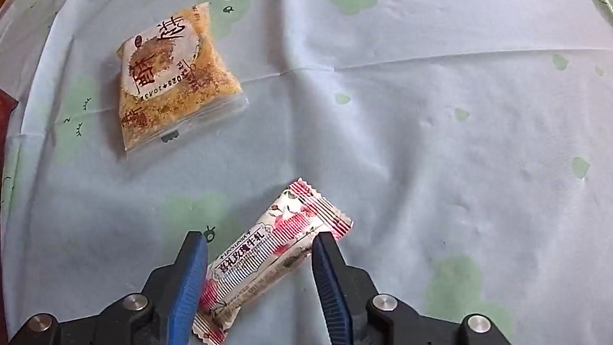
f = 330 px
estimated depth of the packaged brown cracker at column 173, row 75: 176mm
